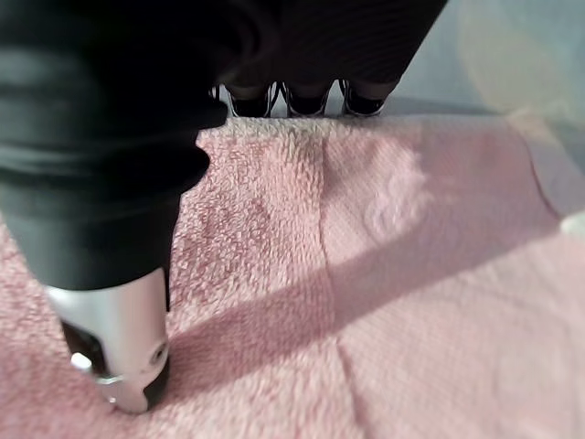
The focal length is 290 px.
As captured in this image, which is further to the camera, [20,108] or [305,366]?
[305,366]

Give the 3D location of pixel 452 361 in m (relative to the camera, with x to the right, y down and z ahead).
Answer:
(0.082, 0.061, 0.137)

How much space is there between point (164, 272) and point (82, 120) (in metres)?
0.047

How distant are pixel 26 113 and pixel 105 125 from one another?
0.020 meters

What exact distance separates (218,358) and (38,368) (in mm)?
80

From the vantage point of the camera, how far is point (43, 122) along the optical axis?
0.257ft

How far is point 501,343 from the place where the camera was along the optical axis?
0.469ft

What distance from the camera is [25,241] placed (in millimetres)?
94

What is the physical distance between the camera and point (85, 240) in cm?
5.6

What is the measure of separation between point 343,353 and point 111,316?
0.091 meters

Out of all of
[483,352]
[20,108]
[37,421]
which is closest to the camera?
[20,108]

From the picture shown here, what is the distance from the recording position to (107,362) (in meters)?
0.087

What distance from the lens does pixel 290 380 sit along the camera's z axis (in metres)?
0.112

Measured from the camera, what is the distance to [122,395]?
101 mm

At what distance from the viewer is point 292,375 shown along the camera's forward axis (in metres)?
0.113

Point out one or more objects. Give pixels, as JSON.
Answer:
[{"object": "towel", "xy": [411, 275]}]

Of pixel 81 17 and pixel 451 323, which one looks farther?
pixel 451 323

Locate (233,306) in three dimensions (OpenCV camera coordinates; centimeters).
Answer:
(-1.8, 2.9, 11.3)
